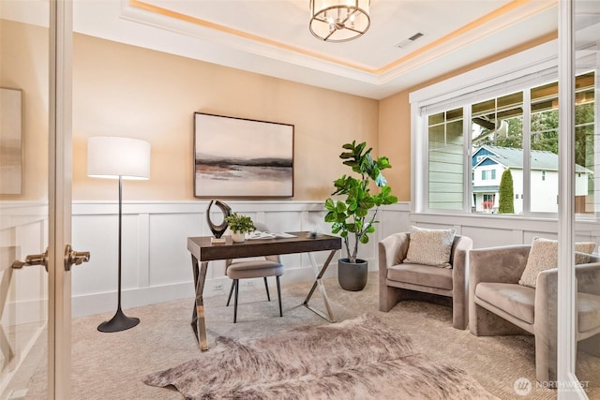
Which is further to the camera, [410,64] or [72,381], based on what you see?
[410,64]

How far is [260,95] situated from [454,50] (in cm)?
222

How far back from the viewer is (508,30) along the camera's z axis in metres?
2.69

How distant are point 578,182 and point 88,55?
3786 mm

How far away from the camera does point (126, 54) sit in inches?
117

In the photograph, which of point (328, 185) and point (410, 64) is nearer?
point (410, 64)

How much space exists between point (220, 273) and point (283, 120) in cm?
206

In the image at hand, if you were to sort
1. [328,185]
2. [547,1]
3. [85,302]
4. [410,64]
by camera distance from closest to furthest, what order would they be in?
[547,1], [85,302], [410,64], [328,185]

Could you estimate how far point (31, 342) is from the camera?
811mm

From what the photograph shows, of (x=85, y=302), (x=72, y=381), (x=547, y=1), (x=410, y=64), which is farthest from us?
(x=410, y=64)

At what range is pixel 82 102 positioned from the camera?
109 inches

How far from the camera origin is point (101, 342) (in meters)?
2.25

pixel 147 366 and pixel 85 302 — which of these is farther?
pixel 85 302

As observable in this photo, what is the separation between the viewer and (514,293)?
203 cm

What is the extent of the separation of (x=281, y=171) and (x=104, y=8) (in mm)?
2292

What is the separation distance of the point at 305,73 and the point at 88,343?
3.43m

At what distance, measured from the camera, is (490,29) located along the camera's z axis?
276 cm

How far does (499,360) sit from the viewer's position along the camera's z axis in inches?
79.0

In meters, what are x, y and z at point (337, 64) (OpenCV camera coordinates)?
(0.46, -1.67, 3.63)

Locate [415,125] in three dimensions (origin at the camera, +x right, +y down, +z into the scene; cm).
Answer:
(159, -102, 407)

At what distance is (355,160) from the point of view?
3732 millimetres

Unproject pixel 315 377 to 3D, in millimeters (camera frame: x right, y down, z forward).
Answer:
(95, 1087, 1812)

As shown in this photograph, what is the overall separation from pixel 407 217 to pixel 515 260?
181 cm
